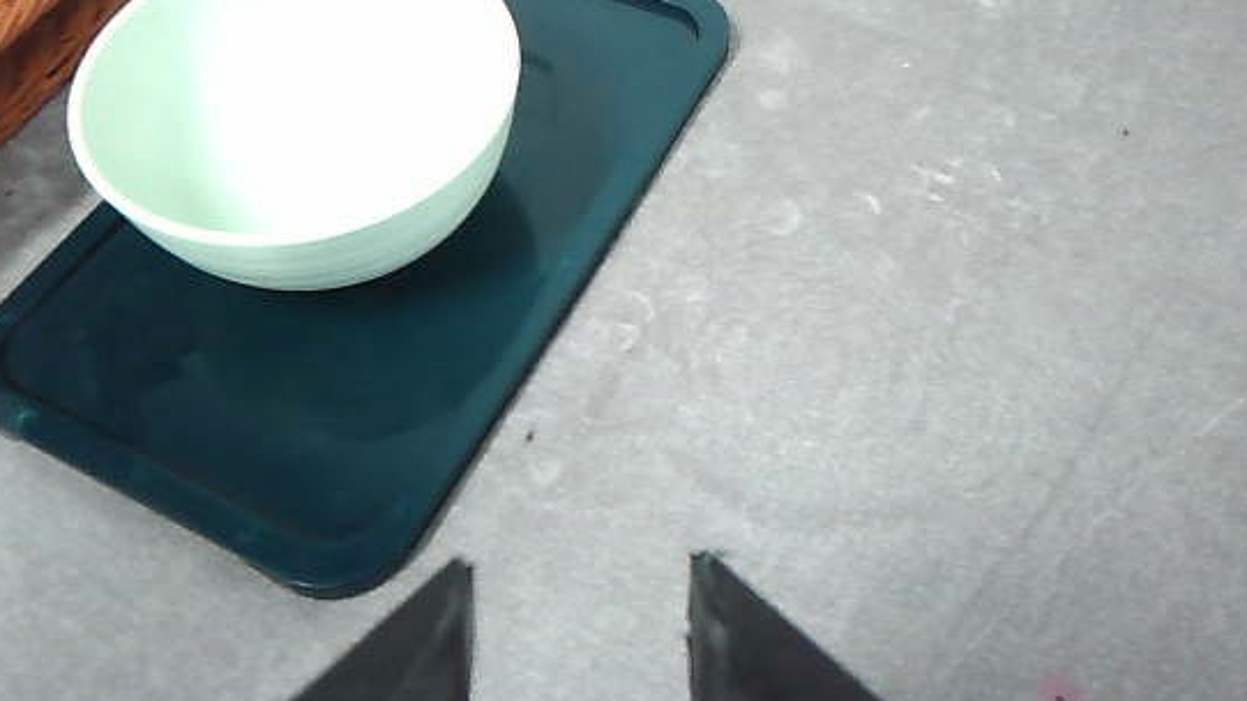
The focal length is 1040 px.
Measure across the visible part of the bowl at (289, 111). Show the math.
True size ≈ 12.9 cm
Edge pixels: (81, 66), (503, 142)
Apparent size = √((503 − 81)² + (142 − 66)²) = 429 px
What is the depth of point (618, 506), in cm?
30.1
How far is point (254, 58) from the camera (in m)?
0.355
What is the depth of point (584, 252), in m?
0.341
